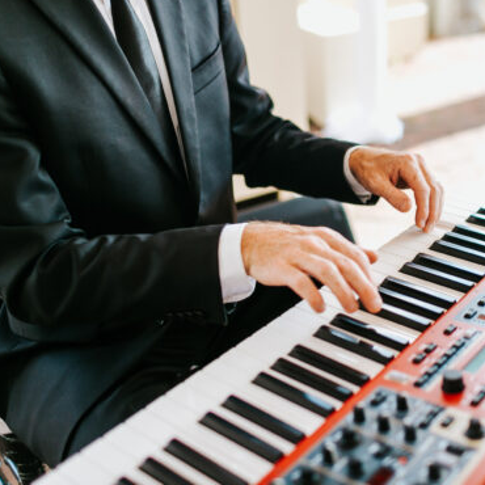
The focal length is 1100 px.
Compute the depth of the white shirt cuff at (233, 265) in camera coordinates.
1.2 m

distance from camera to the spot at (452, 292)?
1.3 m

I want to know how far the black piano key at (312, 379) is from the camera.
1.1 m

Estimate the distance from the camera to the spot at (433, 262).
1.3 m

